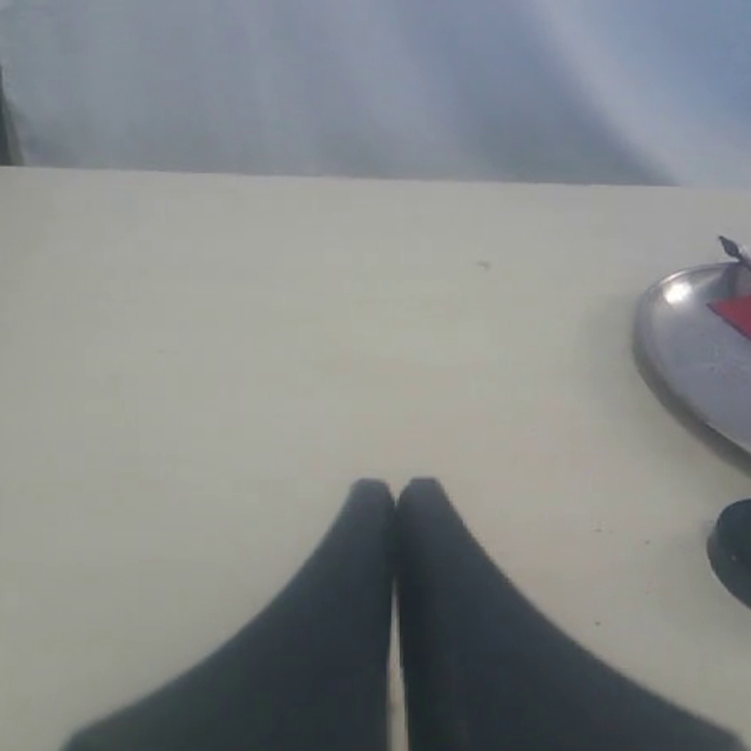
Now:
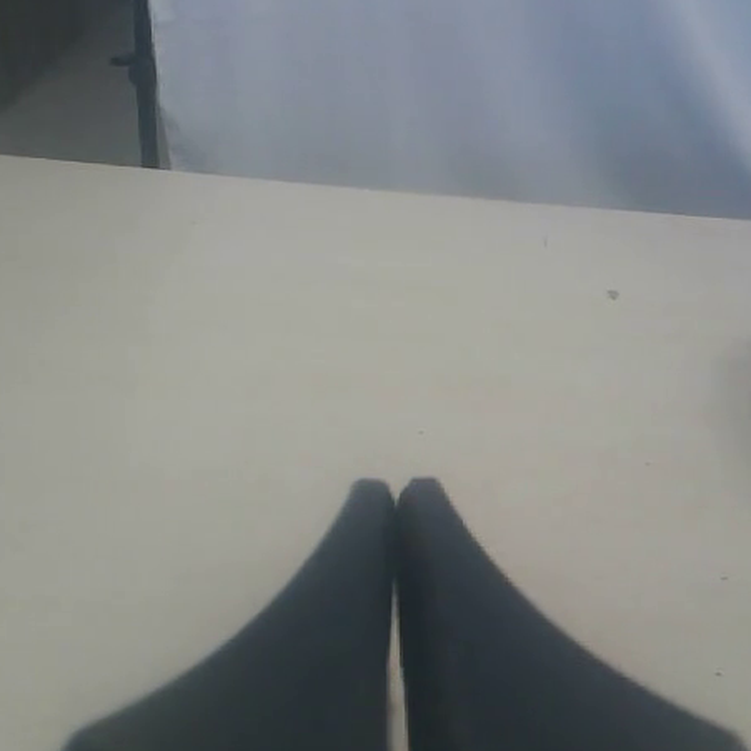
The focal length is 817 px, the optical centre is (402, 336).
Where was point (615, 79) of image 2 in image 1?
[477, 53]
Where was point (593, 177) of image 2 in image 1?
[464, 151]
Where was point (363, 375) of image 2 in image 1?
[239, 366]
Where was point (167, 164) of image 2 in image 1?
[20, 159]
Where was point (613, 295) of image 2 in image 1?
[484, 266]
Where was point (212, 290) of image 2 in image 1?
[71, 291]
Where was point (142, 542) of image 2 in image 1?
[7, 563]
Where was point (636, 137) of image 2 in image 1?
[502, 109]
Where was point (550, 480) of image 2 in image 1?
[432, 454]
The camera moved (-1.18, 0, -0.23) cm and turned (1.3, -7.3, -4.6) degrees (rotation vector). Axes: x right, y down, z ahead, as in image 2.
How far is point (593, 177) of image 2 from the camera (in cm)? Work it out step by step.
Match in image 1: (464, 151)
Lens distortion: small
With the camera's turn undone = (464, 151) rotated by (-1.3, 7.3, 4.6) degrees = (584, 177)
Parallax in x = 584 - 593 = -9 px, too small to triangulate
Depth by eye ≈ 110.2 cm
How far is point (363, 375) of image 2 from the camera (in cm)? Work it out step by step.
Match in image 1: (239, 366)
Lens distortion: small
With the camera's turn undone = (239, 366) rotated by (-1.3, 7.3, 4.6) degrees = (342, 375)
Parallax in x = 342 - 363 = -21 px
Pixels from centre = 342 - 402 = -60 px
Depth = (focal length · move right - pixels from centre · move ahead) / parallax = (817 · (-1.18) - (-60) · (-0.23)) / (-21) = (-964.06 - 13.8) / (-21) = -977.86 / (-21) = 46.6 cm
